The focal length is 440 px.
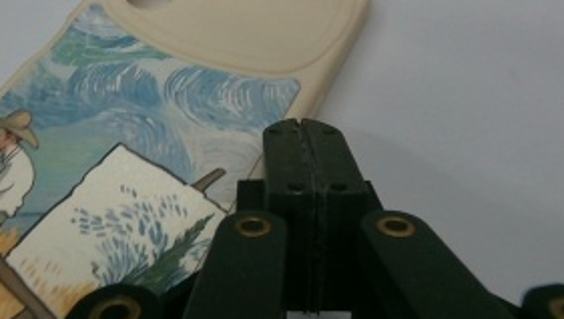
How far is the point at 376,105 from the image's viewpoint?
125 millimetres

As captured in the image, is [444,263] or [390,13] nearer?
[444,263]

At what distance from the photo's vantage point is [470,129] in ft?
0.396

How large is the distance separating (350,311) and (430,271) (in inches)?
0.92

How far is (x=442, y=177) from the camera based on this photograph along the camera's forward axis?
0.115m

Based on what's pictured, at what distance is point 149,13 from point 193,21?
14 mm

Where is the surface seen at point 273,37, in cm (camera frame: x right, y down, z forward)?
(-0.2, -3.3, 11.6)

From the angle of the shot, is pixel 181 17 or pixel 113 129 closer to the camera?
pixel 113 129

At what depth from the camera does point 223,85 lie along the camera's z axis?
105mm

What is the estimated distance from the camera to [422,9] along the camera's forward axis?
0.140 m

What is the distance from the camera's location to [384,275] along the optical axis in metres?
0.063

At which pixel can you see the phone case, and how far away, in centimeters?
(139,141), 9.5 centimeters

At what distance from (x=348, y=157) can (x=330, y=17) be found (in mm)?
59

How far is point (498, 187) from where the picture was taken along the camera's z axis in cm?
11.3

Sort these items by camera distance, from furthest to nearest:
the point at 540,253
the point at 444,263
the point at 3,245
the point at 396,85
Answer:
the point at 396,85
the point at 540,253
the point at 3,245
the point at 444,263

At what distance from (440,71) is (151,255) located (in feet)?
0.314

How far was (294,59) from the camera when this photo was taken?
0.365ft

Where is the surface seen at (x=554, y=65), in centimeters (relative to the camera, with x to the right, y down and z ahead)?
(7.9, -2.8, 12.8)
